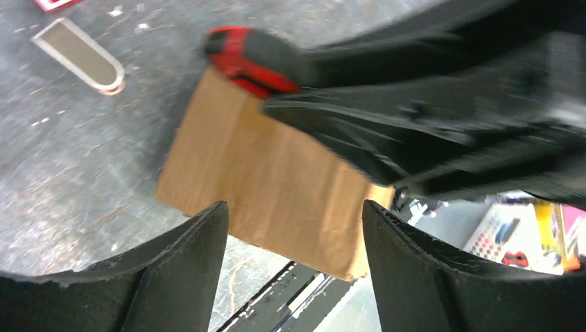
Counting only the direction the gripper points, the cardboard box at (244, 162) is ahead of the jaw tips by 76 mm.
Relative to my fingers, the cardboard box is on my left.
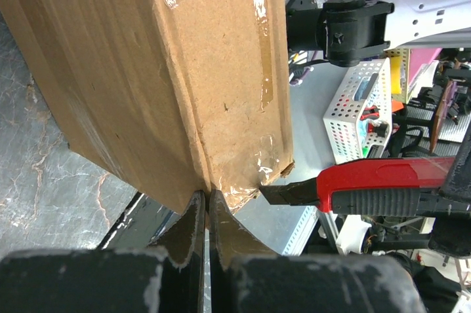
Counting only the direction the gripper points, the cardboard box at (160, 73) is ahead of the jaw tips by 12 mm.
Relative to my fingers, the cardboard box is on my left.
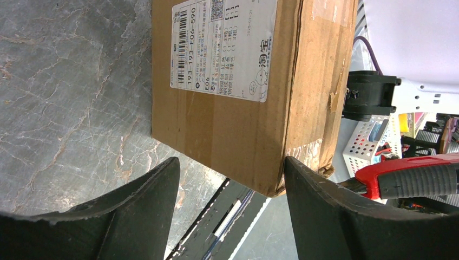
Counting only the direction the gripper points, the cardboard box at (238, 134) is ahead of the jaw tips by 17 mm.
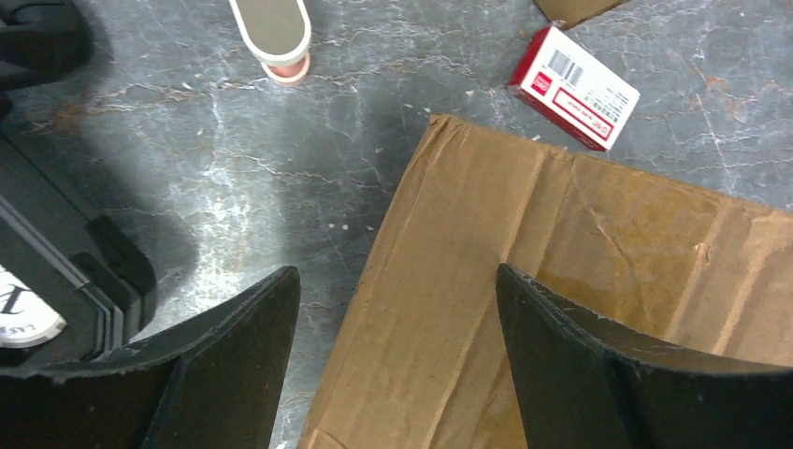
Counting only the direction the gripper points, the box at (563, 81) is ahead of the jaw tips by 118 mm.
